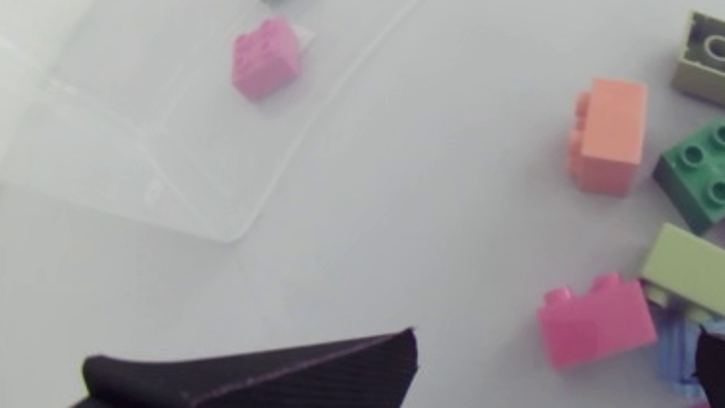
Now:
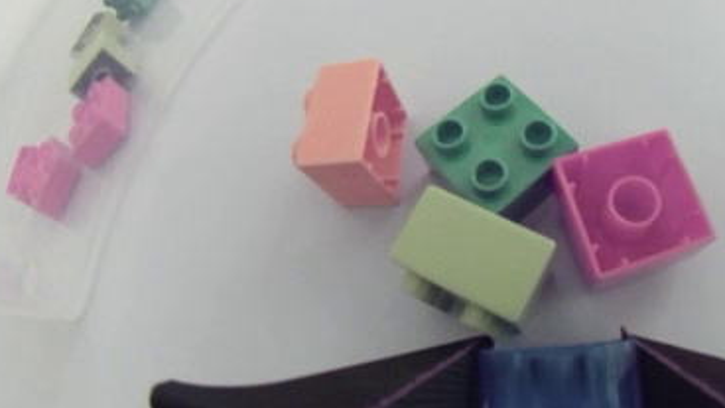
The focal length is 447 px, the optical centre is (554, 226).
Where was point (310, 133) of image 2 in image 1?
[592, 132]
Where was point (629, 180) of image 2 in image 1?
out of view
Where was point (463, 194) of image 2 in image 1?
[698, 202]
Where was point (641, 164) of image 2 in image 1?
out of view
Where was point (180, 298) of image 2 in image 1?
[391, 241]
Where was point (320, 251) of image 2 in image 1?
[555, 221]
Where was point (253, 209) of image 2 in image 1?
[486, 175]
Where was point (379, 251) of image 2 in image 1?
[609, 230]
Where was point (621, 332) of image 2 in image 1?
out of view
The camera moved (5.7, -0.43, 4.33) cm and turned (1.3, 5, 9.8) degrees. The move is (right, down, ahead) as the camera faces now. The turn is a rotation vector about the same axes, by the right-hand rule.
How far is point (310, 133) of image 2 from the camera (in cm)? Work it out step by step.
In image 1: (592, 132)
Lens distortion: too large to triangulate
Depth by eye ~ 10.0 cm
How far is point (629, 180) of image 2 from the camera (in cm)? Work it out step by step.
In image 1: out of view, so can't triangulate
Depth by eye ~ 10.8 cm
